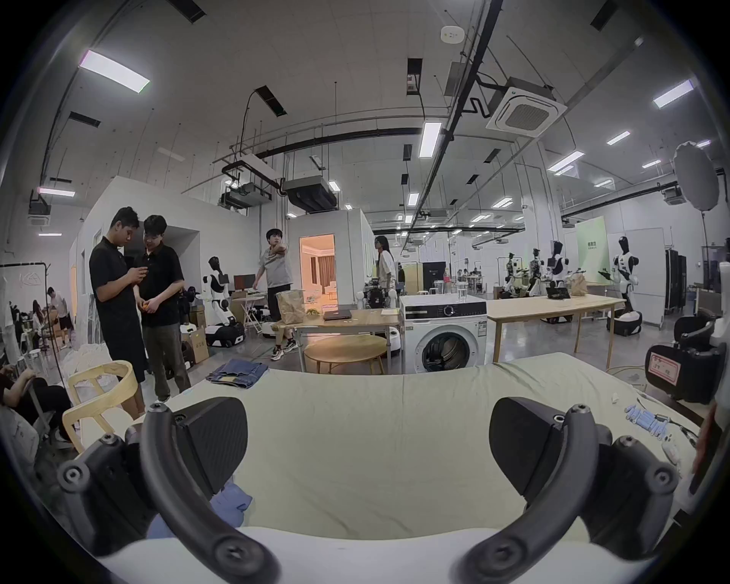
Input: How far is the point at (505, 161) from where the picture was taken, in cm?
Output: 594.8 centimeters
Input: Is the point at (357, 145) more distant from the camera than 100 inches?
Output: yes
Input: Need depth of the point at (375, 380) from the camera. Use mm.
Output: 958 millimeters
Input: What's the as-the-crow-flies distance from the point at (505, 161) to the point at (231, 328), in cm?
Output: 964.7 centimeters
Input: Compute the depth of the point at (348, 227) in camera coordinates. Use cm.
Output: 633.2 centimeters
